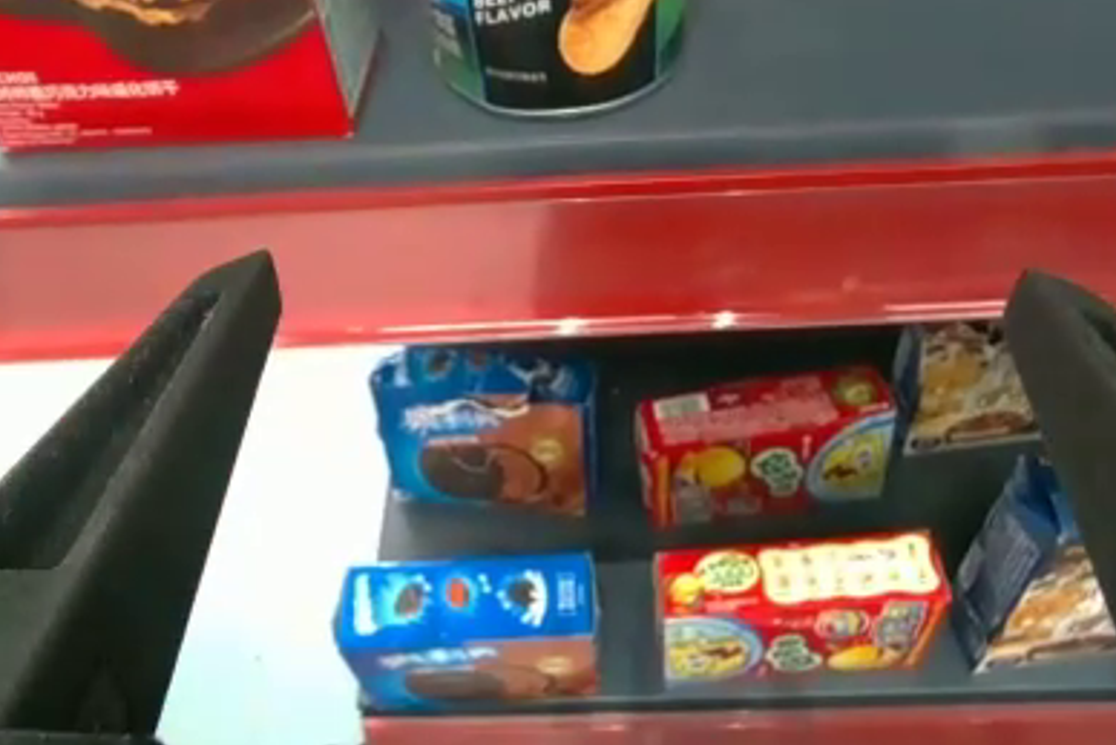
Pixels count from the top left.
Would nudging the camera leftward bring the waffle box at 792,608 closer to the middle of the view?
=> no
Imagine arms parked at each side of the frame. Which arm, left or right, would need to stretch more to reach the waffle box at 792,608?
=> left
